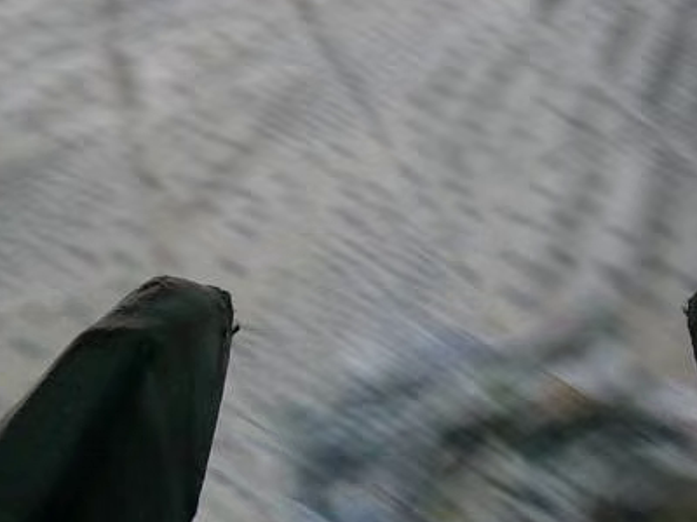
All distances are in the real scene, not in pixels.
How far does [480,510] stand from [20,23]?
1.233ft

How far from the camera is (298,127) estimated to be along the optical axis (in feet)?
0.988

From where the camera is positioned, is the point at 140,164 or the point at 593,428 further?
the point at 140,164

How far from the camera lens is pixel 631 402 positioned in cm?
18.4

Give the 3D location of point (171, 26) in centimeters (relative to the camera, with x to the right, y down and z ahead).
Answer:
(-9.3, -12.4, 38.6)

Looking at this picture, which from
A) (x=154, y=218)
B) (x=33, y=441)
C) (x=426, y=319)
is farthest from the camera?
(x=154, y=218)

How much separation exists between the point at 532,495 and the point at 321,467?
0.054 meters

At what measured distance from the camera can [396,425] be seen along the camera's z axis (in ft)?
0.625

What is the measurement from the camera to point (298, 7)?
0.386 meters

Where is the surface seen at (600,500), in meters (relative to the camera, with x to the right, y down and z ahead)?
(0.061, 0.058, 0.167)

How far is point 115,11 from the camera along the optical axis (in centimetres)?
41.0

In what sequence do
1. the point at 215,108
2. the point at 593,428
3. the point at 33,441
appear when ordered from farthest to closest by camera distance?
the point at 215,108, the point at 593,428, the point at 33,441

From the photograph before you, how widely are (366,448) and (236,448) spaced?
35mm

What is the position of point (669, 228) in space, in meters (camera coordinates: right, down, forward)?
(0.108, -0.011, 0.230)

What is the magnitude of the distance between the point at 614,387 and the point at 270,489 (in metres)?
0.095

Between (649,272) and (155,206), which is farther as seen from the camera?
(155,206)

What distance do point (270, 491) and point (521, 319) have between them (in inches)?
3.42

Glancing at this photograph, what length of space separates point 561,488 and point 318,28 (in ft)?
0.883

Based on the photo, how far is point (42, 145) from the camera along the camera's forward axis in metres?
0.316

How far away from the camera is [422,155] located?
0.276m

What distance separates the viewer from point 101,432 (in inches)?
2.58

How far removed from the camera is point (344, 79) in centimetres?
32.5

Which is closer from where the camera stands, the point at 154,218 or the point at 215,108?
the point at 154,218
